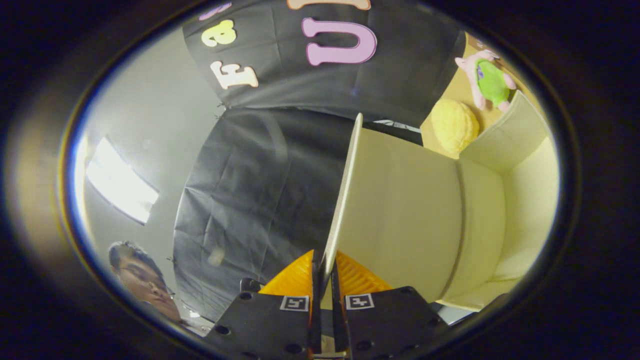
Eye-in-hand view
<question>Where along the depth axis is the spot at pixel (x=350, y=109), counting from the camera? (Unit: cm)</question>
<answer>83.1</answer>
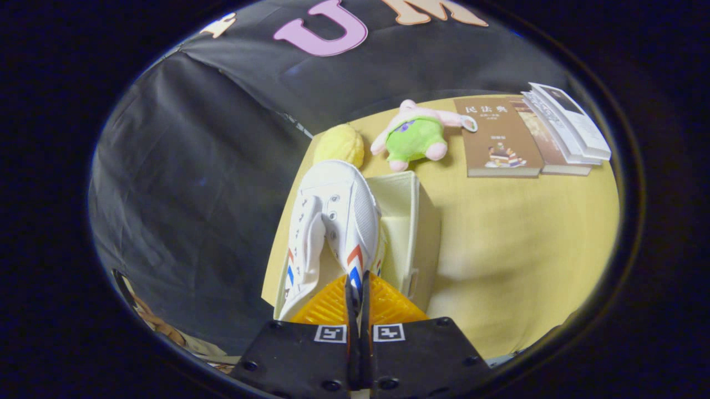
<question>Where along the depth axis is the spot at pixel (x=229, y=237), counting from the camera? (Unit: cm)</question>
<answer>58.0</answer>
